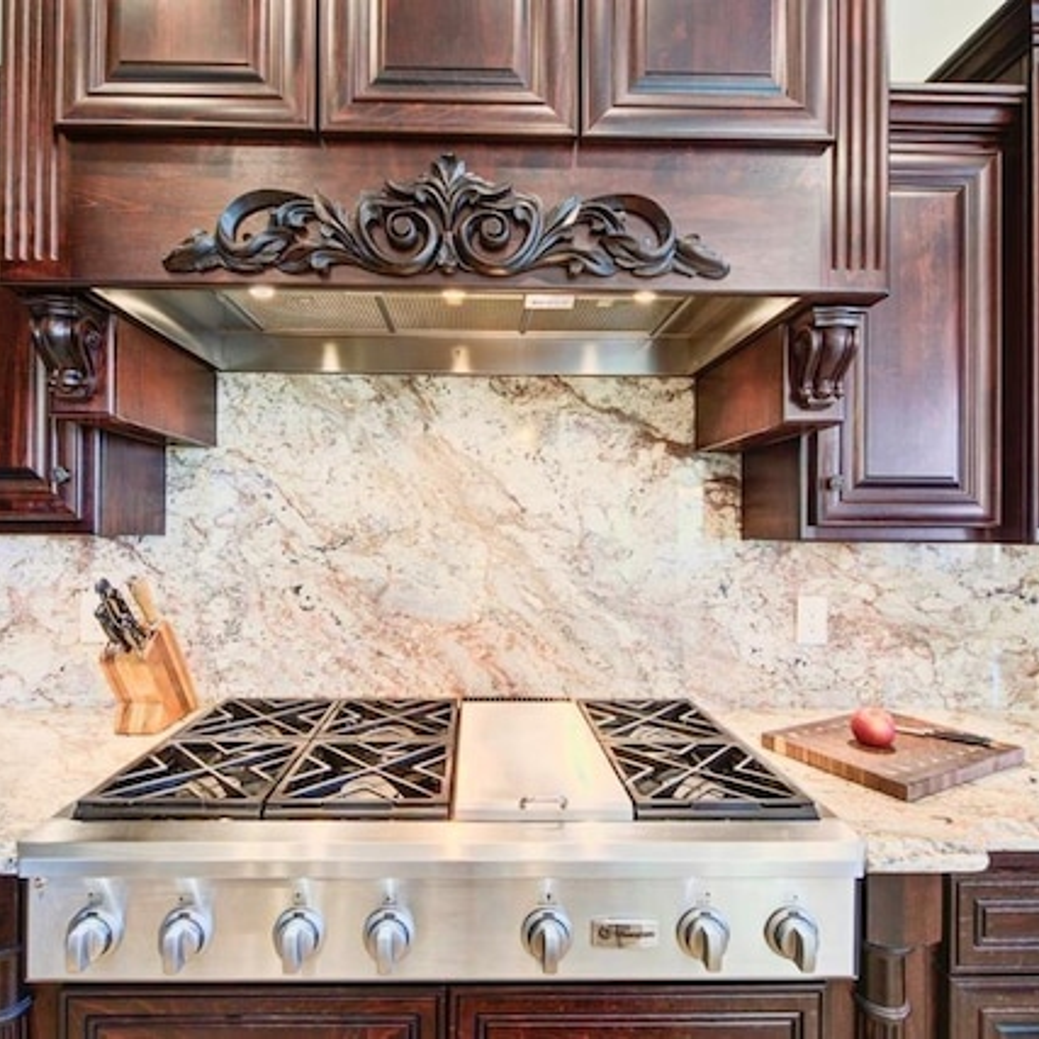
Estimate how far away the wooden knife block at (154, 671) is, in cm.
163.4
